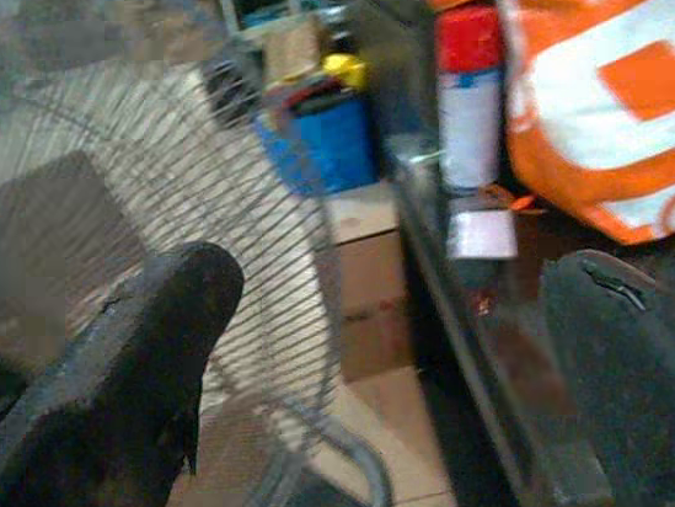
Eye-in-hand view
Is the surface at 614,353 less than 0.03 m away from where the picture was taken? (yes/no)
No
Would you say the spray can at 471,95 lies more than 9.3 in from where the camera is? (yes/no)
Yes
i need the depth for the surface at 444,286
Its depth is about 508 mm.
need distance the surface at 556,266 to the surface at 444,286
My estimate is 419 mm.
